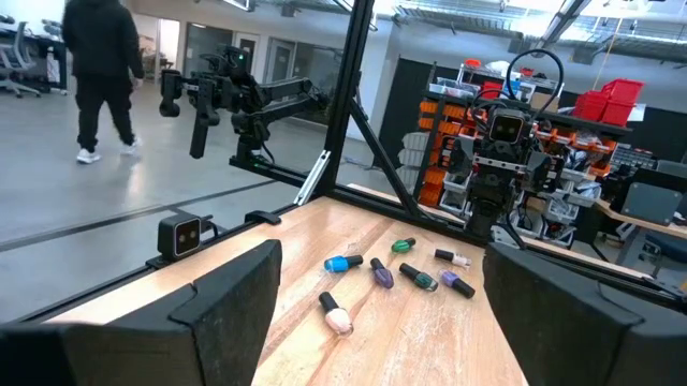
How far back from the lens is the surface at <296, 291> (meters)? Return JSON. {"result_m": 0.433}
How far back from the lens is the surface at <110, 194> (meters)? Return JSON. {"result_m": 2.553}
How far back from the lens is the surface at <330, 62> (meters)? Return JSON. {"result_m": 5.056}
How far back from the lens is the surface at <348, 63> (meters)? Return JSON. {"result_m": 0.746}
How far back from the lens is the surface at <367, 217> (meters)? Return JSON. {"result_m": 0.749}
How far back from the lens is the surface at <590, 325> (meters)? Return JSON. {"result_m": 0.064}
